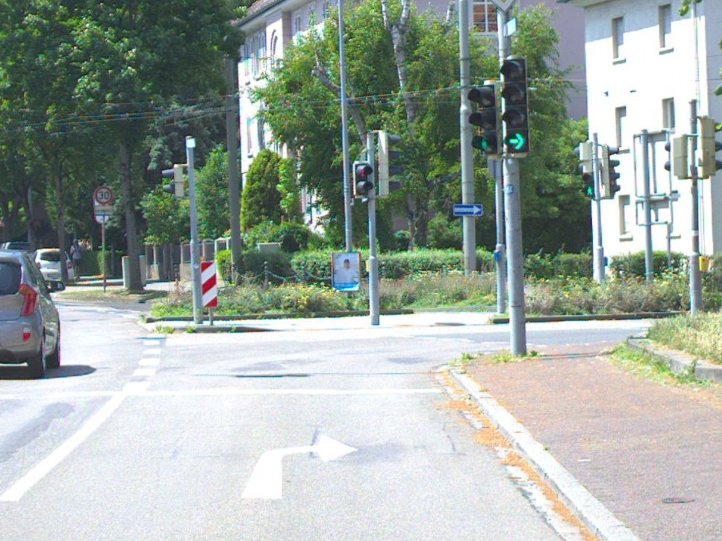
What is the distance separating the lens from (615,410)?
2126 cm

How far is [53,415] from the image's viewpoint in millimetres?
22982

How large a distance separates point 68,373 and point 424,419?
819 centimetres

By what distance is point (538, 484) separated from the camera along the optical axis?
52.9ft

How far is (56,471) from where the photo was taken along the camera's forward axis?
1724cm

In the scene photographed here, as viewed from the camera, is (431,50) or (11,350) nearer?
(11,350)

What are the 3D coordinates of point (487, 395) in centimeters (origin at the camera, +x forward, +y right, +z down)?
(2472, 122, 120)

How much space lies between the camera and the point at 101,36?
2995 inches

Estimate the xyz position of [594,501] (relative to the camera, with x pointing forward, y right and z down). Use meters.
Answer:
(14.61, 1.34, 1.31)

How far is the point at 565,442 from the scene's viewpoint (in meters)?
18.3

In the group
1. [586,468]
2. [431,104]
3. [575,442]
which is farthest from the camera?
[431,104]

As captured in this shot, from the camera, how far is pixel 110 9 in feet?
255

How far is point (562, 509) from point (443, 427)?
5.96 metres

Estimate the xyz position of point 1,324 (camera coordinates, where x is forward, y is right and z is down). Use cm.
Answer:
(2835, -398, 60)

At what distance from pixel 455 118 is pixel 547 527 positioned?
60.7 metres

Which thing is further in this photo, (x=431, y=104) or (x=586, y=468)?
(x=431, y=104)

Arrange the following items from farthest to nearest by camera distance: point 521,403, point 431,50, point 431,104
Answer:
point 431,50
point 431,104
point 521,403

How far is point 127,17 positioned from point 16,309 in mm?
49849

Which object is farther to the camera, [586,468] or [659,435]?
[659,435]

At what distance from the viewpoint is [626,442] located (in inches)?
715

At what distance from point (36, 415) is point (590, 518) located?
979 cm

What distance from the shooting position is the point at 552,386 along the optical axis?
24.7 meters

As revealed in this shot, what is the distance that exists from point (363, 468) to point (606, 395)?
5949 mm
